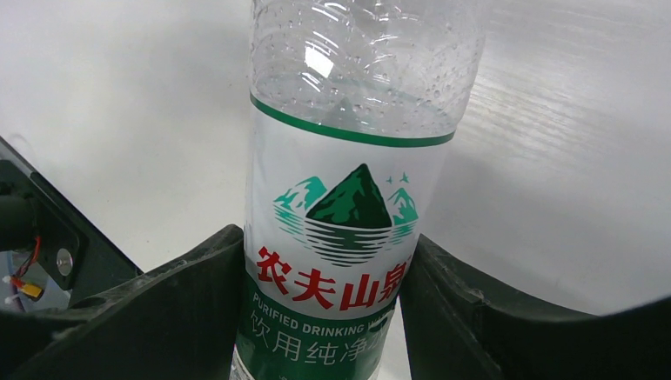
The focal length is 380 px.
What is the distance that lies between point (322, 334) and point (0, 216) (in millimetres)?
448

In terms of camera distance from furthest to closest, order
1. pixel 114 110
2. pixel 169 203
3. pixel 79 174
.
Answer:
pixel 79 174 → pixel 114 110 → pixel 169 203

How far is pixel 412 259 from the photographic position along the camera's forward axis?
109 mm

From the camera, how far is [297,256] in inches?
3.82

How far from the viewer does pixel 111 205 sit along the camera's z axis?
0.367 metres

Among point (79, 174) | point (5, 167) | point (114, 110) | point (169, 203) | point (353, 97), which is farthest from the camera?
point (5, 167)

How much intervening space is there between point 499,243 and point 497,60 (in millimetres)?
100

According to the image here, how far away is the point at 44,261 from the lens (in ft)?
1.362

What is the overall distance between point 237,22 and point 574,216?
0.260 m

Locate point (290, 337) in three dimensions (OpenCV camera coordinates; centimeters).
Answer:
(-1.3, 4.2, 10.5)

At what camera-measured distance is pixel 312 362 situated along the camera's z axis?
0.106 m

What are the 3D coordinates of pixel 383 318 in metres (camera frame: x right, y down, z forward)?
(0.014, 0.038, 0.111)

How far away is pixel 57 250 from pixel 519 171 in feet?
1.493

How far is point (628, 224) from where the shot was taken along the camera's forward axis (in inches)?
7.11

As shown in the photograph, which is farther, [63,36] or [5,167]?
[5,167]

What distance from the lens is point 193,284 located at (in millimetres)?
85

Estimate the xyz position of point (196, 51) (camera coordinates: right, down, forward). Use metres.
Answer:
(-0.115, -0.114, 0.305)

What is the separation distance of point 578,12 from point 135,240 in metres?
0.378

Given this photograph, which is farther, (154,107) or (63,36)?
(63,36)

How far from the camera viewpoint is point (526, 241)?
0.201 meters

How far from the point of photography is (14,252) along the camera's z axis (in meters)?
0.435

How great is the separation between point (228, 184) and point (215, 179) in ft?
0.046
